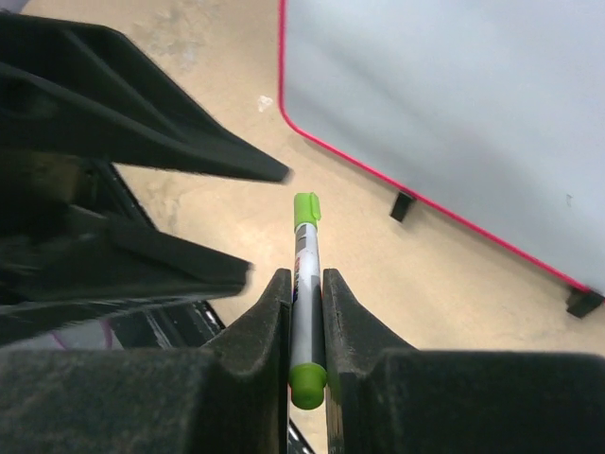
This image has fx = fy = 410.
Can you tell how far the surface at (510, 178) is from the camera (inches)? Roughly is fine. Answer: 11 inches
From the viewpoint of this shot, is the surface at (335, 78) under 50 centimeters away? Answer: yes
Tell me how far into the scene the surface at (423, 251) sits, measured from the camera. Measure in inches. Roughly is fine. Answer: 14 inches
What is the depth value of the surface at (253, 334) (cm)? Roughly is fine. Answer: 9 centimeters
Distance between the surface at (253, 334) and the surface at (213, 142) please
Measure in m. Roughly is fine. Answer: 0.07 meters
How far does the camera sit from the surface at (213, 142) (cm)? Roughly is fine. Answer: 13 centimeters
